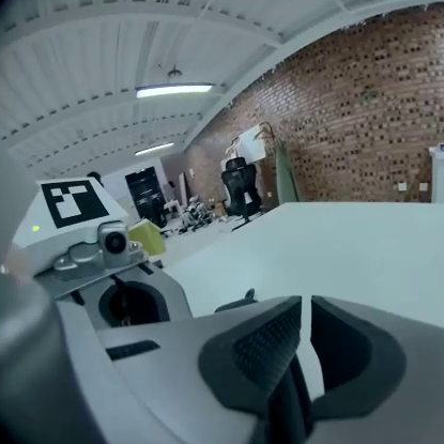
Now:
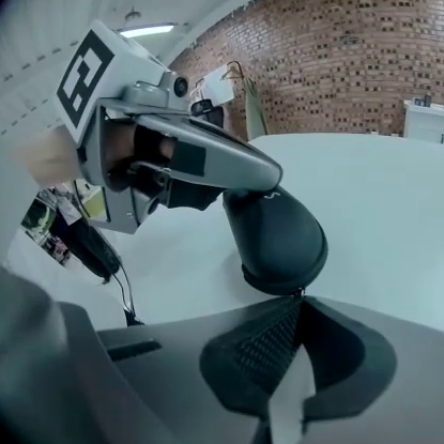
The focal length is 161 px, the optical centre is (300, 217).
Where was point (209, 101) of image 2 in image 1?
[242, 158]
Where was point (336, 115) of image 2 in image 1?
[362, 169]
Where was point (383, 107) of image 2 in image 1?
[409, 157]
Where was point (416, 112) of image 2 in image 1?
[443, 159]
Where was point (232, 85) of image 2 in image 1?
[264, 144]
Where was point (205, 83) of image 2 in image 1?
[240, 142]
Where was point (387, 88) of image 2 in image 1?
[411, 138]
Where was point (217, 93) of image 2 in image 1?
[251, 151]
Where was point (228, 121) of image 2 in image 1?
[260, 177]
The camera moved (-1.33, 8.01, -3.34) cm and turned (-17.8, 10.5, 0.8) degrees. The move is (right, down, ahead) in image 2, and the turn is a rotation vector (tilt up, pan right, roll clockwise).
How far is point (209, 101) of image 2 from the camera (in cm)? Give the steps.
Match in image 1: (242, 158)
Lens distortion: too large to triangulate
Depth by eye ≈ 154.7 cm
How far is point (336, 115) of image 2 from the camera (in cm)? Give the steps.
Match in image 1: (362, 169)
Lens distortion: too large to triangulate
Depth by eye ≈ 172.7 cm
